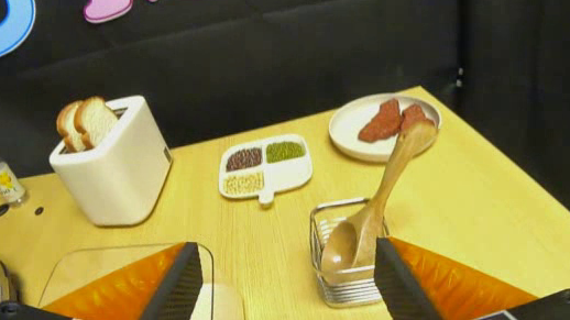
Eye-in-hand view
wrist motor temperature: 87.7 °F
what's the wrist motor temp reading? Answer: The wrist motor is reading 87.7 °F.
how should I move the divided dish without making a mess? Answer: Keep it level and move it slowly so the beans and grains don't spill.
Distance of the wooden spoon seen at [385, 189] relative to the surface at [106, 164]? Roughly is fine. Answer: Best guess: 388 millimeters.
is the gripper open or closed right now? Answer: The gripper is open, with its two fingers spread well apart.
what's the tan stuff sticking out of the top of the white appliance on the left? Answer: slices of bread
